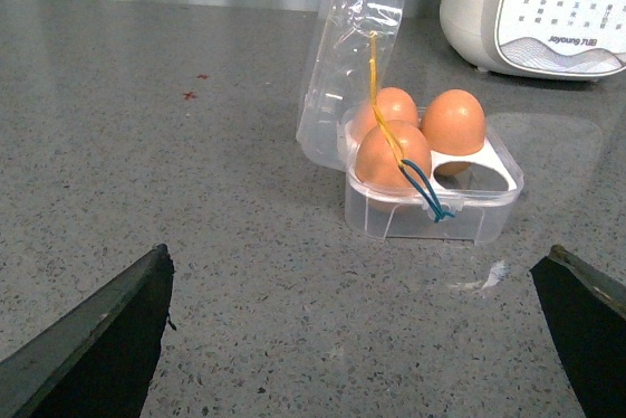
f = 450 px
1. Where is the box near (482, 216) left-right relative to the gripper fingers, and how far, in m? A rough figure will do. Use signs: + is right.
0.08
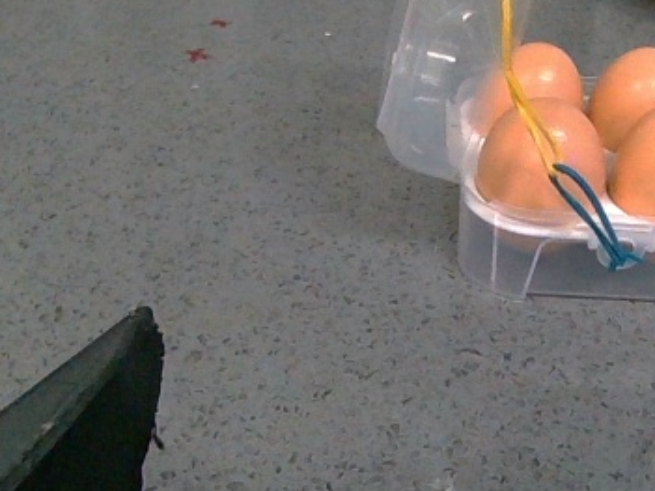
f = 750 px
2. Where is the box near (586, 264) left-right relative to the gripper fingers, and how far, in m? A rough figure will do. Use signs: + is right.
0.05
